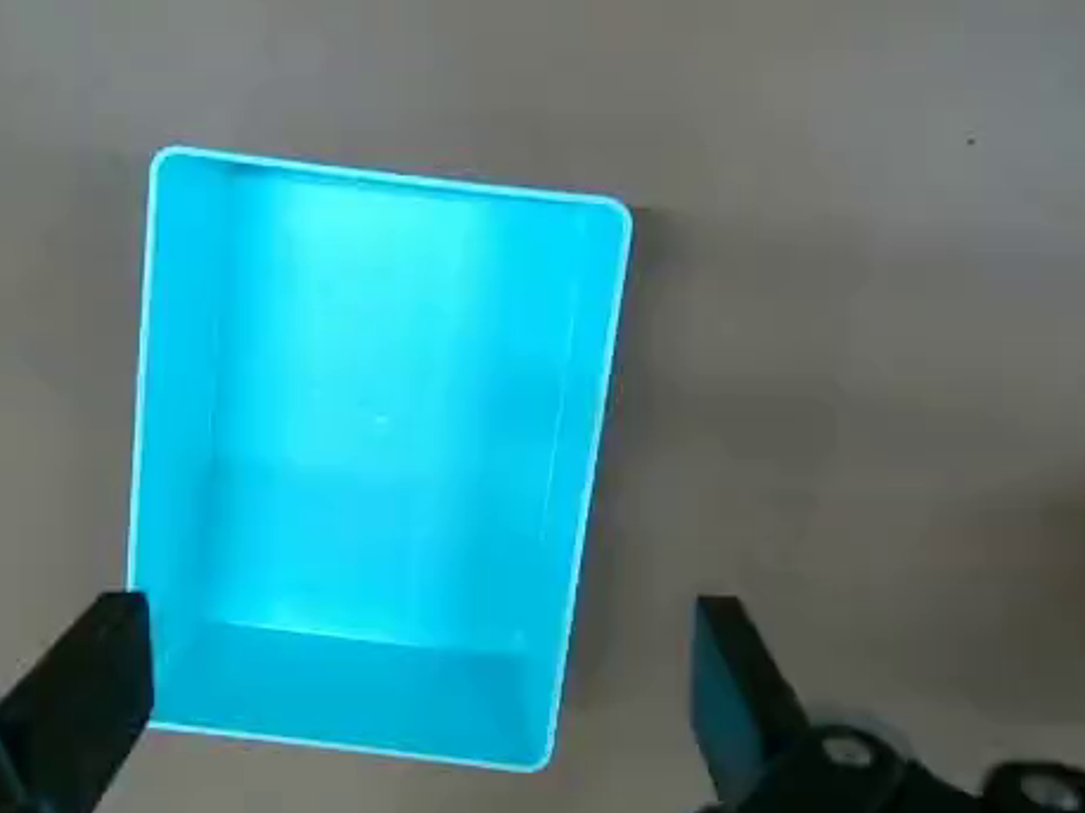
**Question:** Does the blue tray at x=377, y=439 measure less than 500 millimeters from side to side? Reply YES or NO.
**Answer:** YES

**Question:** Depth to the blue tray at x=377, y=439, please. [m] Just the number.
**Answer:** 0.579

